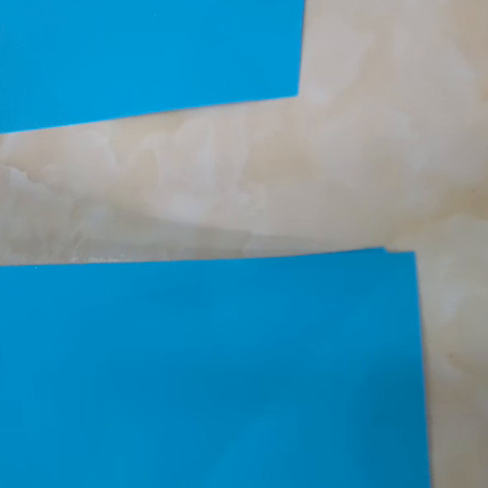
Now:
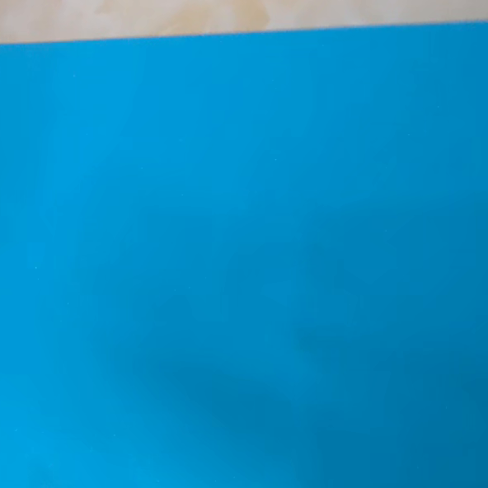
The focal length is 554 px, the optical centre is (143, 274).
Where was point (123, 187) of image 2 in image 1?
out of view
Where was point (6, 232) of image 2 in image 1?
out of view
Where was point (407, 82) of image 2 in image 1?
out of view
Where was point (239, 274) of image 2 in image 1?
out of view
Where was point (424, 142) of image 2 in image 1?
out of view
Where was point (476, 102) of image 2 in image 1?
out of view
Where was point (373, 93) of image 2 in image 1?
out of view
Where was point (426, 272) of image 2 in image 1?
out of view
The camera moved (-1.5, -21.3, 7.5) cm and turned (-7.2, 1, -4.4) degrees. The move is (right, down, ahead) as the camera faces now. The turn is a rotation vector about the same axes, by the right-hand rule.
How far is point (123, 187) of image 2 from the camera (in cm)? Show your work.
Same point in image 1: out of view, so can't triangulate
Depth by eye ≈ 13.5 cm
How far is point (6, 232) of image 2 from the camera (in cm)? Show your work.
Same point in image 1: out of view, so can't triangulate
Depth by eye ≈ 15.4 cm
